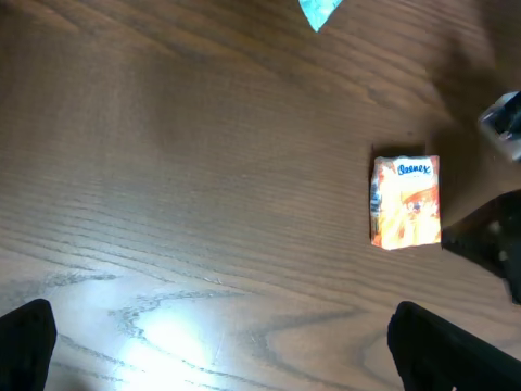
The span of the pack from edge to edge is 2.2 inches.
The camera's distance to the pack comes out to 11.6 inches.
